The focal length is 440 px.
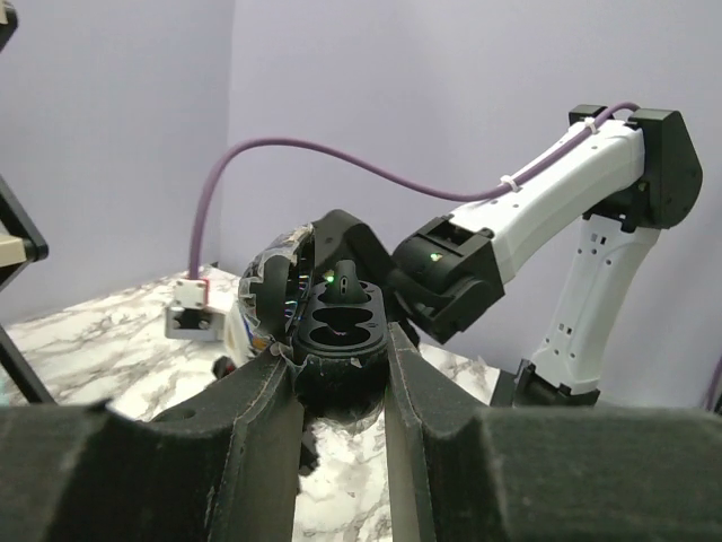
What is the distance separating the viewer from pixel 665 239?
0.69 m

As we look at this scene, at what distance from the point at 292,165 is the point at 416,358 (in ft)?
2.93

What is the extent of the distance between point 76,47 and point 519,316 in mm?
864

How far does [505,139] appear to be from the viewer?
2.475ft

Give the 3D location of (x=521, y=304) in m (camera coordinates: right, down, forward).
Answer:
(0.296, 0.052, 0.828)

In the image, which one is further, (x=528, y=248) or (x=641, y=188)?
(x=641, y=188)

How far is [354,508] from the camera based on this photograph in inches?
18.70

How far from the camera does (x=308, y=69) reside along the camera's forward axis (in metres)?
0.88

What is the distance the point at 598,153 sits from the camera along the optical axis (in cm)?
36.6

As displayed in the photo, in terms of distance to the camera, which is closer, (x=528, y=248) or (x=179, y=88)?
(x=528, y=248)

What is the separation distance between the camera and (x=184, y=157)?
0.91m

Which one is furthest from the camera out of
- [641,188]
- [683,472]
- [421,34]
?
[421,34]

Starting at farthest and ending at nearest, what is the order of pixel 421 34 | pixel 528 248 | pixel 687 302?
pixel 421 34, pixel 687 302, pixel 528 248

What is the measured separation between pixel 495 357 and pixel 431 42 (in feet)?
1.96

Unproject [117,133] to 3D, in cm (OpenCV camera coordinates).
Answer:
(-43.0, -24.9, 76.4)

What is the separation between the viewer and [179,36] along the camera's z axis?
2.690 feet

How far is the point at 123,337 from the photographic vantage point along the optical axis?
2.315 ft

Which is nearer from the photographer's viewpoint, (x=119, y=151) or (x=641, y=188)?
(x=641, y=188)

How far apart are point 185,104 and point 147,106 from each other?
0.09 meters

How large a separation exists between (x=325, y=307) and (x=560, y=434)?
9.5 centimetres

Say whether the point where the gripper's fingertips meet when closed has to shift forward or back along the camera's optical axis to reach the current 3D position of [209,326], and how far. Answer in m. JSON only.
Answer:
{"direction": "forward", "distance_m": 0.156}

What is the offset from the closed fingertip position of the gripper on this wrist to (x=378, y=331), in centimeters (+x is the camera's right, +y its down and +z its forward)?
(1.0, -0.4, -3.3)

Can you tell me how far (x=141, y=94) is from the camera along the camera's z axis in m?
0.78

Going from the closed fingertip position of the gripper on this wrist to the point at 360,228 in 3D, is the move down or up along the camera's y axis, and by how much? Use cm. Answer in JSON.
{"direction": "up", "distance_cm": 5.0}

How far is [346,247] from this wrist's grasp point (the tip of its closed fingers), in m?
0.14

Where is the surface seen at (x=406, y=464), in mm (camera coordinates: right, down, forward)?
(6, 28, 65)

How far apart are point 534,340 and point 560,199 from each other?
53.3cm
